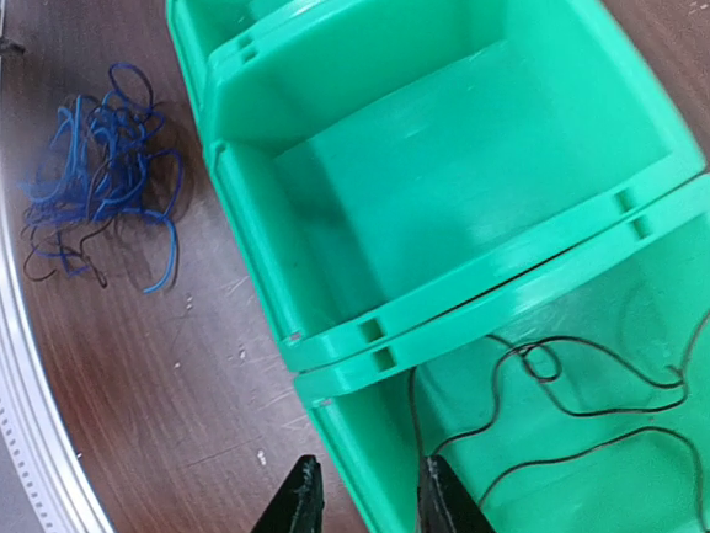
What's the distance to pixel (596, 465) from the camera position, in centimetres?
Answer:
17.0 cm
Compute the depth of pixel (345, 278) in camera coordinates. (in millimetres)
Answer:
210 mm
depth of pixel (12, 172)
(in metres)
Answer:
0.312 m
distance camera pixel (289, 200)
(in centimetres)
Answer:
21.6 cm
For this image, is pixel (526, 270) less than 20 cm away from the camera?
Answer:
yes
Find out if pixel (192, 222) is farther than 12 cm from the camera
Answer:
yes
